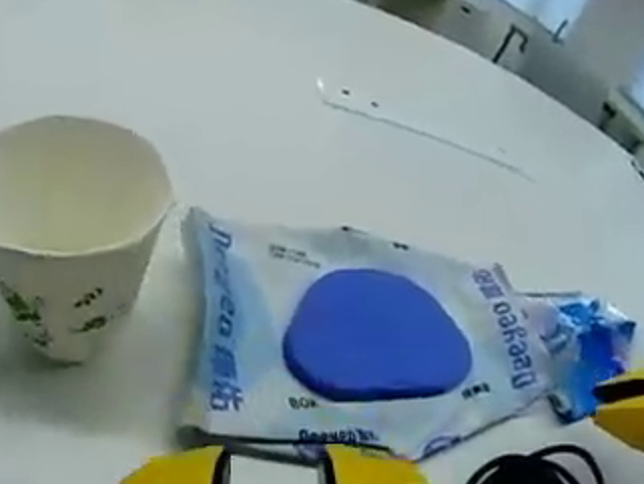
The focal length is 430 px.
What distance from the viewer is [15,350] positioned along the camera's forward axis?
0.454 ft

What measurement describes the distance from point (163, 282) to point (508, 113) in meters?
0.684

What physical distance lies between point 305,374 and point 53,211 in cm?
12.7

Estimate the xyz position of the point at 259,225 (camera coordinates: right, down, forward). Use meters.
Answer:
(-0.033, -0.009, 0.223)

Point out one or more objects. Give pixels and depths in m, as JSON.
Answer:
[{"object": "paper cup", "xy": [65, 256], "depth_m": 0.094}, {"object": "white table", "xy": [223, 47], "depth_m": 0.410}]

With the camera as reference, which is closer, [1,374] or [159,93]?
[1,374]

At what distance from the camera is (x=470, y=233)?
0.337 metres

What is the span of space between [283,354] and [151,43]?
343 millimetres

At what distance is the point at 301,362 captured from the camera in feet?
0.599

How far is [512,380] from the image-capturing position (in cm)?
22.7

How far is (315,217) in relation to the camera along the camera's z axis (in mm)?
271

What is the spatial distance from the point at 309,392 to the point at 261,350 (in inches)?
1.13

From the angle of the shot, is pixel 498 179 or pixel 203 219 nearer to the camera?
pixel 203 219

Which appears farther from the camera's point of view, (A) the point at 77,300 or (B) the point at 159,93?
(B) the point at 159,93

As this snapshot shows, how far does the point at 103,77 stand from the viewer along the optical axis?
29.6 cm

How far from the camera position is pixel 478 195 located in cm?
39.2

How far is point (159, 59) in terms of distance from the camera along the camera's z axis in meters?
0.348

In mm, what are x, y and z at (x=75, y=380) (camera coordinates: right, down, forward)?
(-99, 56, 143)
